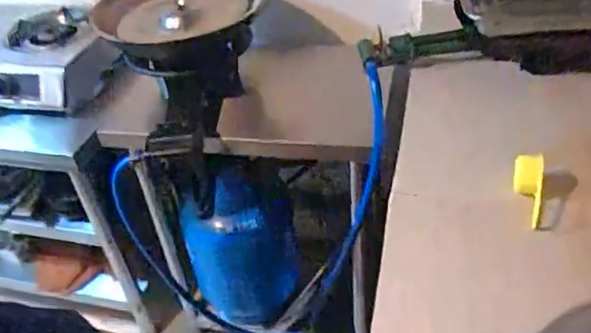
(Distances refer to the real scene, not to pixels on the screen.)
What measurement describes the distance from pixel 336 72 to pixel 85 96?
0.66 m

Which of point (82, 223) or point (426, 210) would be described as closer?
point (426, 210)

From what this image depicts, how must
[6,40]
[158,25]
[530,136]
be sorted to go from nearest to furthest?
1. [530,136]
2. [158,25]
3. [6,40]

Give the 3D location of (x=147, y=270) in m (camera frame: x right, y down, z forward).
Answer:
(-0.390, 0.275, 1.507)

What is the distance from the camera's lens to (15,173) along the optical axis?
1.51 m

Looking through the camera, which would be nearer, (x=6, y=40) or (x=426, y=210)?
(x=426, y=210)

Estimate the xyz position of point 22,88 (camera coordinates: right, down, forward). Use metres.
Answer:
(-0.653, -0.185, 1.361)

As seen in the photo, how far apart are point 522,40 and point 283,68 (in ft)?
2.33

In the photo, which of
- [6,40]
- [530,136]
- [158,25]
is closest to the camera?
[530,136]

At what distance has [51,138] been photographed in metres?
1.35

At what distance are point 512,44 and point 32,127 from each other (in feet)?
3.50

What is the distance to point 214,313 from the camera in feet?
4.65

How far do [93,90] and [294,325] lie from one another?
770 mm

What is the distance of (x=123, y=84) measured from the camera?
141.8 centimetres

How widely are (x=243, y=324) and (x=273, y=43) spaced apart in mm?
722

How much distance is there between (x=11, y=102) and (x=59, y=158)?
25.5cm

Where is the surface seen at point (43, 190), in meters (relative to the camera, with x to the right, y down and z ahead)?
(-0.661, 0.063, 1.495)

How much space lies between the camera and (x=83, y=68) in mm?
1406

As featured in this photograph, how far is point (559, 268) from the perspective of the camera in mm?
792

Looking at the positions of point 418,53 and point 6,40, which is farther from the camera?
point 6,40

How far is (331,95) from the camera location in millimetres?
1607

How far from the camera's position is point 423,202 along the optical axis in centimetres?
83.6

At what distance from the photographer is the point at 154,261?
4.880 feet
